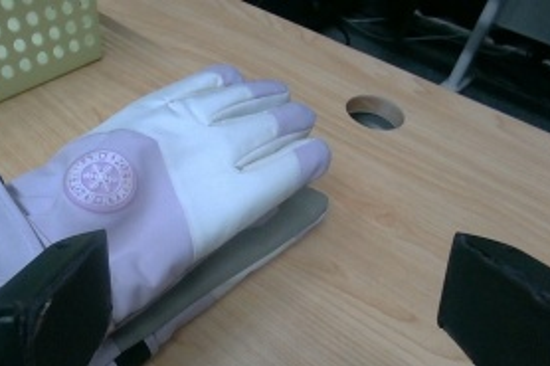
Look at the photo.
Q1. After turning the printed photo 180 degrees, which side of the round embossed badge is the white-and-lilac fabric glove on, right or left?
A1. left

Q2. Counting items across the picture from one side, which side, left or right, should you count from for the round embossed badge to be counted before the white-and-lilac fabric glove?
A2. left

